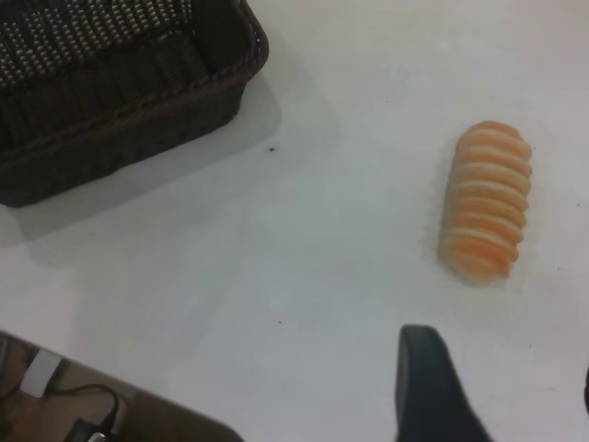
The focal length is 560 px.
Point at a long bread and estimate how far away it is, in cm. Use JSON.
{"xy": [485, 212], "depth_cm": 43.6}
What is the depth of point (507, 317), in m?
0.439
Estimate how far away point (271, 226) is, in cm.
48.8
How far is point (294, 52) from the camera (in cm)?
58.3
